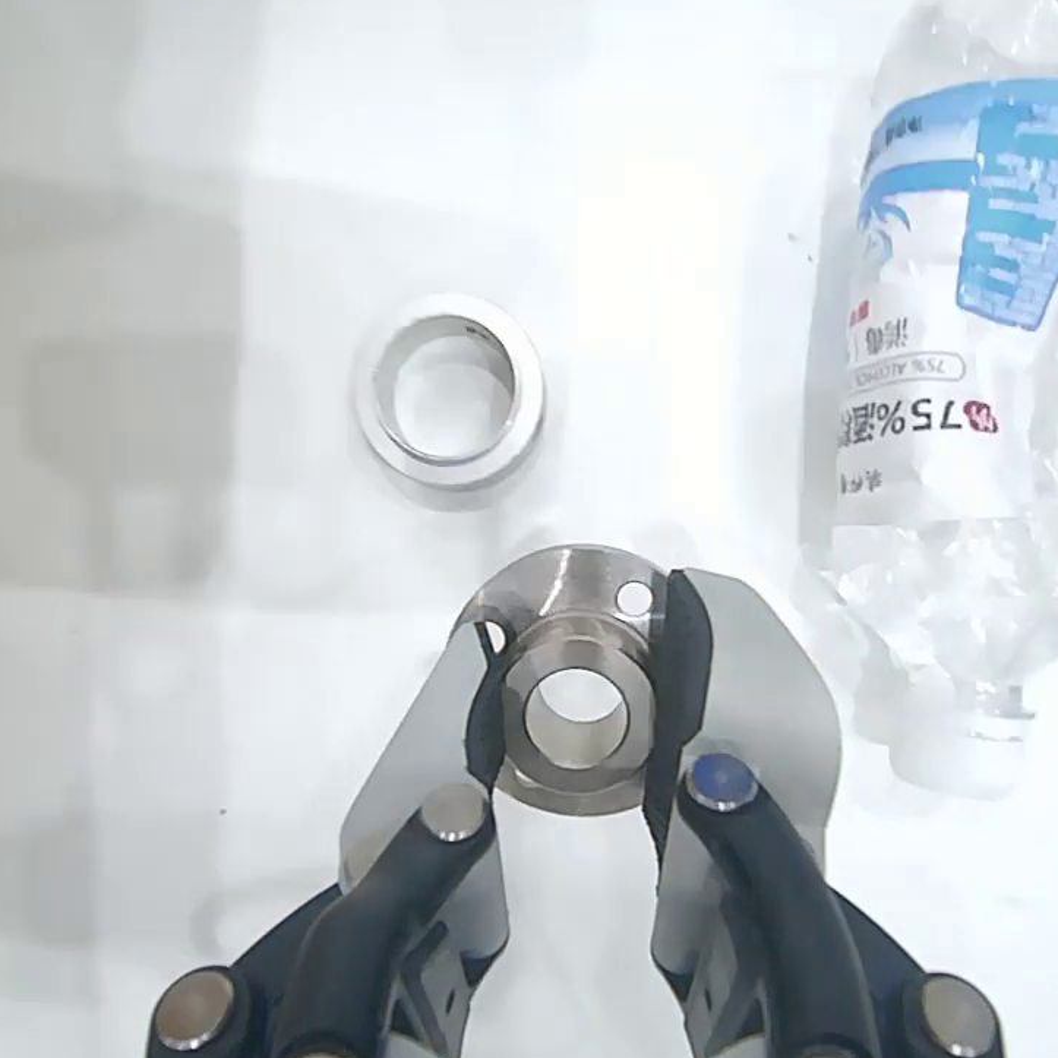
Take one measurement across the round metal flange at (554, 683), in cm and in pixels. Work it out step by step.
Physical span ≈ 4.7 cm
Edge pixels: (545, 808), (565, 547)
Span in the image = √((565 − 545)² + (808 − 547)²) = 262 px
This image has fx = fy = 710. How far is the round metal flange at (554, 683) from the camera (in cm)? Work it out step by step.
Distance from the camera = focal length × physical span ÷ span in the image = 710 × 4.7 ÷ 262 = 12.7 cm
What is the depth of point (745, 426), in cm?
19.4
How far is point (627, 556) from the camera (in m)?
0.126
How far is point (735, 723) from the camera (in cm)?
9.5
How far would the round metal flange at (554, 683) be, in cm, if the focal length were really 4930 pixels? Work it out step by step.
Distance from the camera = focal length × physical span ÷ span in the image = 4930 × 4.7 ÷ 262 = 88.4 cm
